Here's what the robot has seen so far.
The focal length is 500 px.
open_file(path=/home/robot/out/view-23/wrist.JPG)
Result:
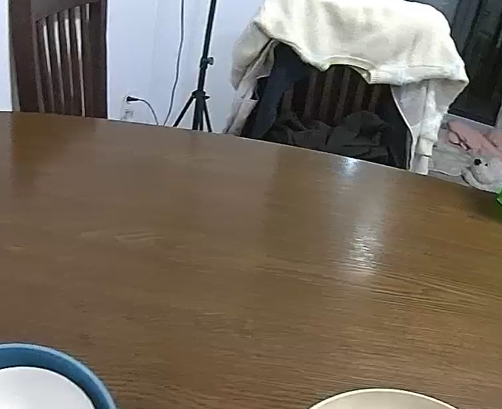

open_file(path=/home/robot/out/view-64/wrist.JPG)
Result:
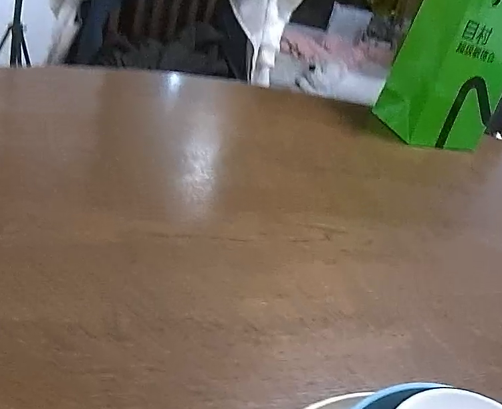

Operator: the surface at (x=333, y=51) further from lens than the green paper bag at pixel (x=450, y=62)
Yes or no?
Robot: yes
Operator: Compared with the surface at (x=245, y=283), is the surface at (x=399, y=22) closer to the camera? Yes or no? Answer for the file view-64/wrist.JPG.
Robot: no
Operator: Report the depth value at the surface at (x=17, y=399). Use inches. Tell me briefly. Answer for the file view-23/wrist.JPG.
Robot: The camera is 11.3 inches from the surface at (x=17, y=399).
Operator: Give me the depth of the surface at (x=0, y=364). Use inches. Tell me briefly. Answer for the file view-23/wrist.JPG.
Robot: 11.7 inches, roughly.
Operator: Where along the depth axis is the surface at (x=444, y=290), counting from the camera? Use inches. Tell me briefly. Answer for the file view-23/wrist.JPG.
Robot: 21.6 inches or so.
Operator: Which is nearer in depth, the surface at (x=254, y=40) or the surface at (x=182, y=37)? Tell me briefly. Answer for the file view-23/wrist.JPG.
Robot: The nearer one is the surface at (x=254, y=40).
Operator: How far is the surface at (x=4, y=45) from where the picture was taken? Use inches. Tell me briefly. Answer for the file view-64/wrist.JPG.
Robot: The surface at (x=4, y=45) sits about 60.0 inches away.
